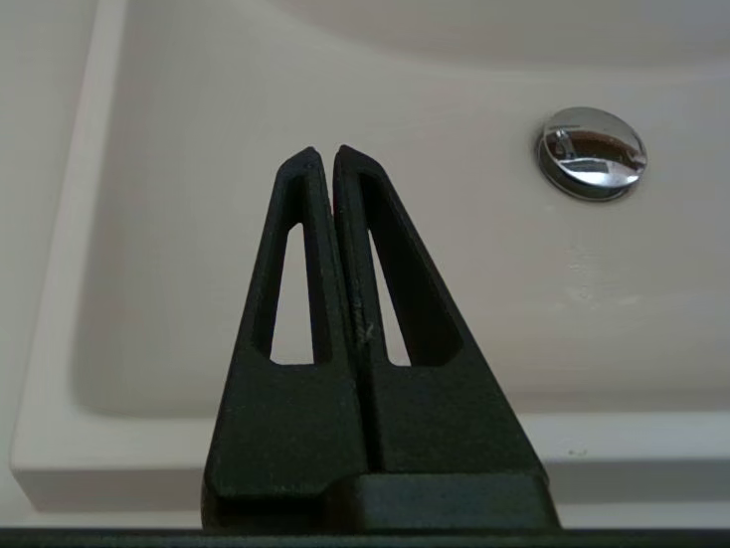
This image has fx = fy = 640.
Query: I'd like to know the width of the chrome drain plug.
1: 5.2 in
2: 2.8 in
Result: 2
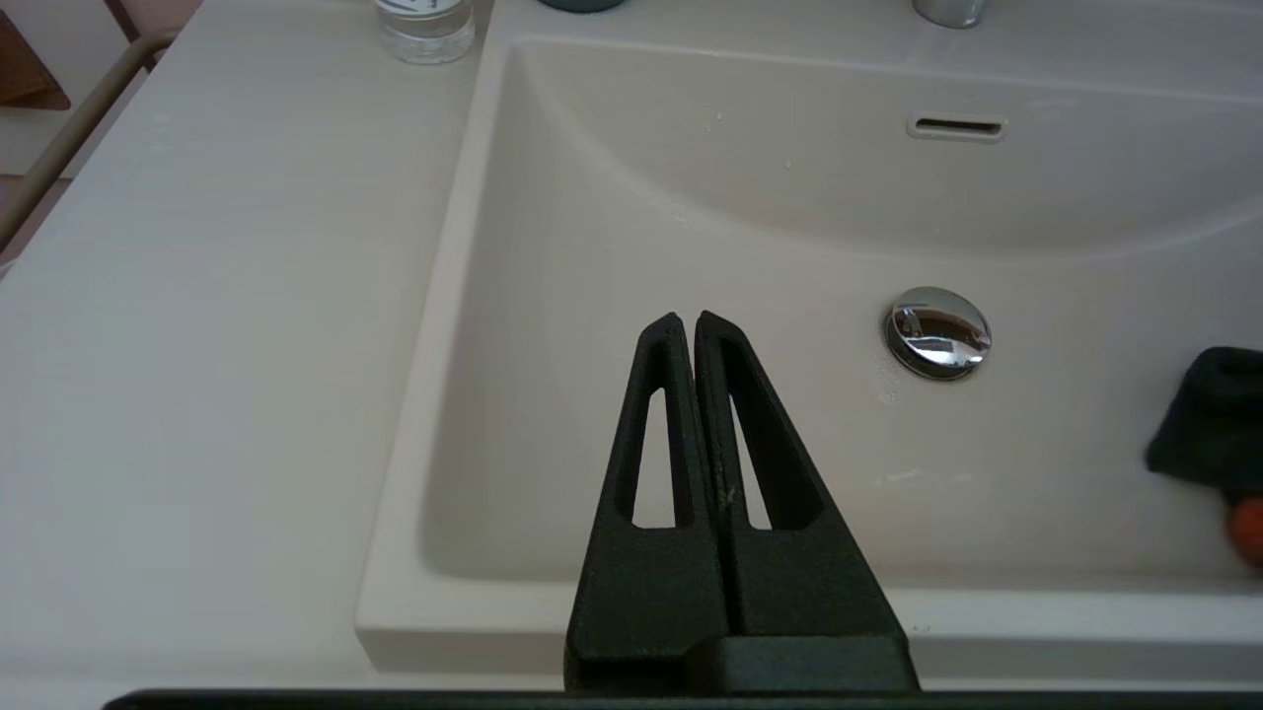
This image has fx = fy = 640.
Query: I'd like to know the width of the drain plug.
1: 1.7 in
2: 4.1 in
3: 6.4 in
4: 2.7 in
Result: 4
